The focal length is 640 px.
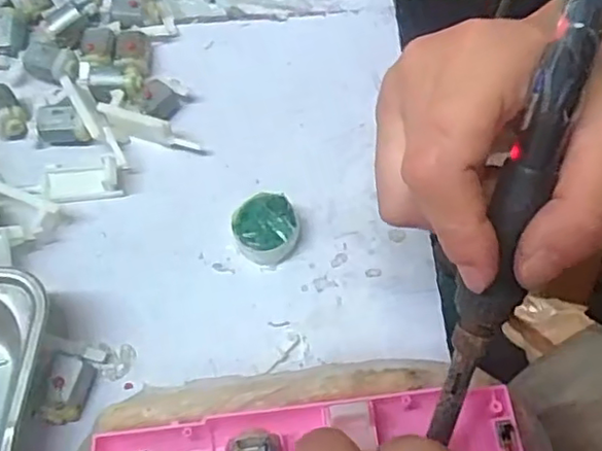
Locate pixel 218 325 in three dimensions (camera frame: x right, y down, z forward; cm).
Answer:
(-4.0, 4.9, 31.1)

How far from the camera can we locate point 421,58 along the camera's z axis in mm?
207

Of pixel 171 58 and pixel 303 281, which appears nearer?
pixel 303 281

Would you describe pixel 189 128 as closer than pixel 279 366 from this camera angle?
No

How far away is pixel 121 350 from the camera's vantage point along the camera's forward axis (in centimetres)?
30.3

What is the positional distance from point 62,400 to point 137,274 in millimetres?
71

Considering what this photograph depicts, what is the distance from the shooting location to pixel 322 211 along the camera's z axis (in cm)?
33.8

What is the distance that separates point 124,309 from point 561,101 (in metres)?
0.22

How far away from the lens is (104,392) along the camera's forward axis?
294mm

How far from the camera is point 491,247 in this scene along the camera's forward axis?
0.624 feet

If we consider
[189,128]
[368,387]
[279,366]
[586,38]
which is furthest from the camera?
[189,128]

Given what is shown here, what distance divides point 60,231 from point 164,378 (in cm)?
9.7

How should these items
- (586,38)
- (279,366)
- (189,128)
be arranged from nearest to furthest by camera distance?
(586,38) → (279,366) → (189,128)

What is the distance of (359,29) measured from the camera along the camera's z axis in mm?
399

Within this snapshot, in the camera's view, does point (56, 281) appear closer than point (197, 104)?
Yes

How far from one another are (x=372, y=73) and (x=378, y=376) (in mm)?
199

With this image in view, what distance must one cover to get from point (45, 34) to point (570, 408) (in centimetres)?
37.9

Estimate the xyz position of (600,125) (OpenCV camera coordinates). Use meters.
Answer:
(0.094, -0.031, 0.197)

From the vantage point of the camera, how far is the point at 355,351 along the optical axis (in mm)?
304

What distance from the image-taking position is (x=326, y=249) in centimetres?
32.9

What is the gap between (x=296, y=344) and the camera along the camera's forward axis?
0.30 m

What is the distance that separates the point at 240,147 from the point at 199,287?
0.277 ft

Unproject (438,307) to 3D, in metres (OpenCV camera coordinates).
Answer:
(0.068, 0.040, 0.313)
